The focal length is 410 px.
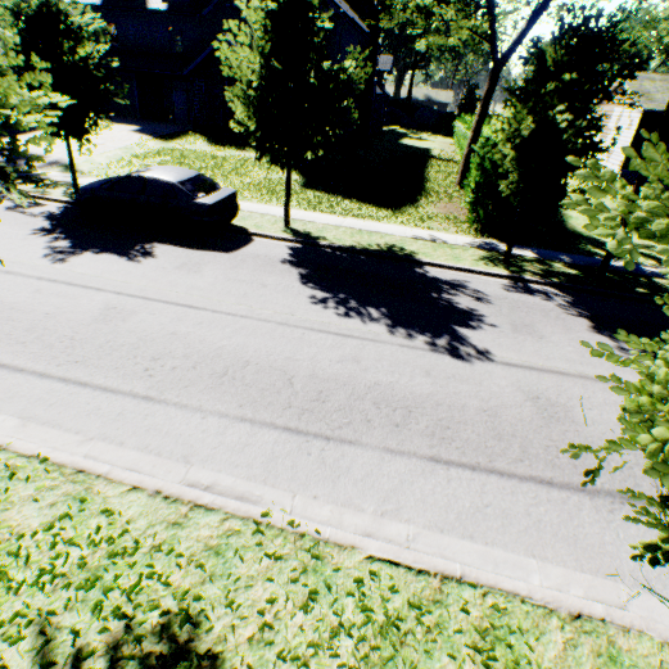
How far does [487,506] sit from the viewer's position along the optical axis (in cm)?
508

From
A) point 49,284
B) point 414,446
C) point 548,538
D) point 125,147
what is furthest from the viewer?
point 125,147

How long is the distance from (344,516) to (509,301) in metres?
7.47

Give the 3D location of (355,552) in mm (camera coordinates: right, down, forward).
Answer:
(212, 2192, 4342)

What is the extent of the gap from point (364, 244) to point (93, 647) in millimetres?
10912

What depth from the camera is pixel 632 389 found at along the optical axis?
82.3 inches

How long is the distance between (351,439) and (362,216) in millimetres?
11536

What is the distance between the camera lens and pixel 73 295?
8447 millimetres

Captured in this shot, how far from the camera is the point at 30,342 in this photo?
7.01 meters

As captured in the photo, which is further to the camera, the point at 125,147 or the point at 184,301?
the point at 125,147

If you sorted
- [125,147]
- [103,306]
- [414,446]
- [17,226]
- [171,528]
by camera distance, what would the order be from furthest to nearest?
[125,147] → [17,226] → [103,306] → [414,446] → [171,528]

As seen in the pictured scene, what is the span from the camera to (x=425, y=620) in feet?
12.7

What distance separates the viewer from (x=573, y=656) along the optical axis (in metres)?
3.74

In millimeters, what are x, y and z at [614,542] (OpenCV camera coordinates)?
(3182, 2340, 4821)

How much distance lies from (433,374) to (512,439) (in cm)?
169

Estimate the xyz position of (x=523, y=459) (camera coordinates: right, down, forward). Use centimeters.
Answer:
(260, 169, 576)

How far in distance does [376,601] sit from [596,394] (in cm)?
542

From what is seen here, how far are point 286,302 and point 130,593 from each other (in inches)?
239

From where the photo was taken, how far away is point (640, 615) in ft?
13.4

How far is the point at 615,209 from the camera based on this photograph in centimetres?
1835

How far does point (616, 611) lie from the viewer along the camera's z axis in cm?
408

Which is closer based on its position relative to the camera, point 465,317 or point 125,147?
point 465,317

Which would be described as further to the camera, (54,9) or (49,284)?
(54,9)
